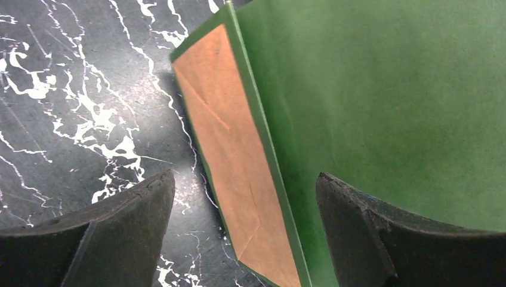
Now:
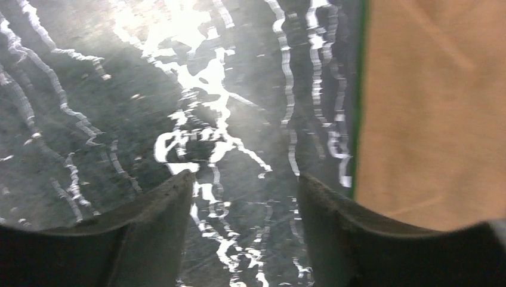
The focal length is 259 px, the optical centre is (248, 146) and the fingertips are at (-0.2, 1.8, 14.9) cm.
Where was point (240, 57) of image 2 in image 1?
[144, 131]
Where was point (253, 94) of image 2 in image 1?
[160, 154]
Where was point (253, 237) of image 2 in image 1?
[189, 264]
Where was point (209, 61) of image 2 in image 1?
[121, 138]
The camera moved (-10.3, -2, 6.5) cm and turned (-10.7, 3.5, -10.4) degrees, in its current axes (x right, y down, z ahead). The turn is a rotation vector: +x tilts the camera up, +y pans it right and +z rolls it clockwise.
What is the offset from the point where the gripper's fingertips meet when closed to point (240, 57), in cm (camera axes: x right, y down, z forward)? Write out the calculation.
In image 1: (144, 131)
Lens distortion: small
Without the rotation = (144, 131) rotated by (10.7, -3.5, 10.4) degrees = (130, 59)
Shift in x = 130 - 240 = -110 px
Pixels from centre = 130 - 248 = -118 px
Depth = (focal length * move right - pixels from centre * move ahead) / shift = (259 * (-10.3) - (-118) * 6.5) / (-110) = (-2667.7 - (-767)) / (-110) = -1900.7 / (-110) = 17.3 cm
Right of the camera = (x - centre x) * depth / focal length = (240 - 248) * 17.3 / 259 = -0.5 cm
Down from the camera = (y - centre y) * depth / focal length = (57 - 146) * 17.3 / 259 = -5.9 cm
Offset = (right, down, depth) - fingertips = (-0.5, -5.9, 17.3) - (-0.2, 1.8, 14.9) = (-0.3, -7.7, 2.4) cm
If I closed now, would that point be between the fingertips? no
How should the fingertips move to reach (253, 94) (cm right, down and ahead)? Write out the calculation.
In image 1: (160, 154)
Lens distortion: small
Without the rotation = (160, 154) rotated by (10.7, -3.5, 10.4) degrees = (145, 87)
Shift in x = 145 - 253 = -108 px
Pixels from centre = 145 - 248 = -103 px
Depth = (focal length * move right - pixels from centre * move ahead) / shift = (259 * (-10.3) - (-103) * 6.5) / (-108) = (-2667.7 - (-669.5)) / (-108) = -1998.2 / (-108) = 18.5 cm
Right of the camera = (x - centre x) * depth / focal length = (253 - 248) * 18.5 / 259 = 0.4 cm
Down from the camera = (y - centre y) * depth / focal length = (94 - 146) * 18.5 / 259 = -3.7 cm
Offset = (right, down, depth) - fingertips = (0.4, -3.7, 18.5) - (-0.2, 1.8, 14.9) = (0.6, -5.5, 3.6) cm
If I closed now, would that point be between the fingertips? no
